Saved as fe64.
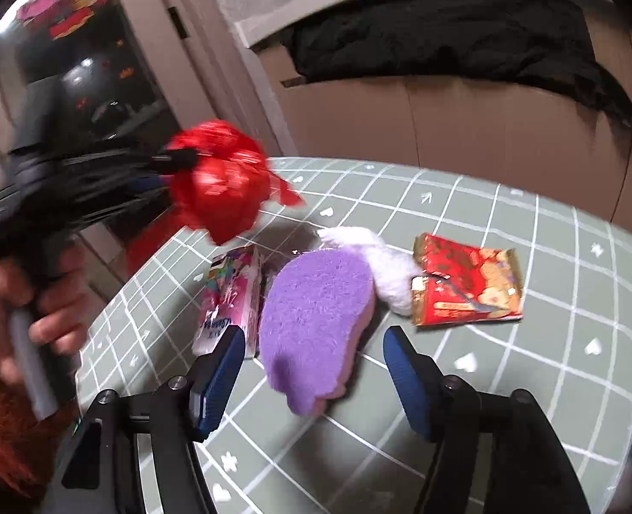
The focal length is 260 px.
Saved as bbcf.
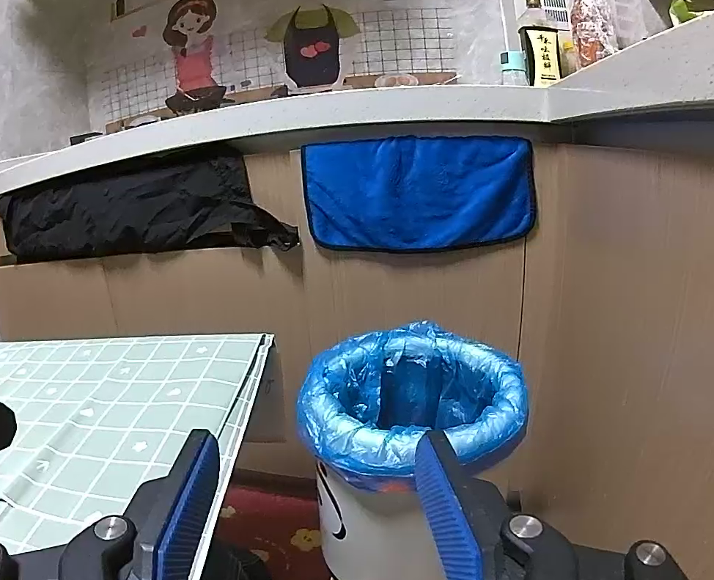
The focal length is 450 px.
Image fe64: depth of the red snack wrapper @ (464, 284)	0.146 metres.
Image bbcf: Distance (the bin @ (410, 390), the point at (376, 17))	1.003 metres.
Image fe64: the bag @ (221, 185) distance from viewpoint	0.154 metres.
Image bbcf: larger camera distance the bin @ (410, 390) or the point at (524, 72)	The point at (524, 72).
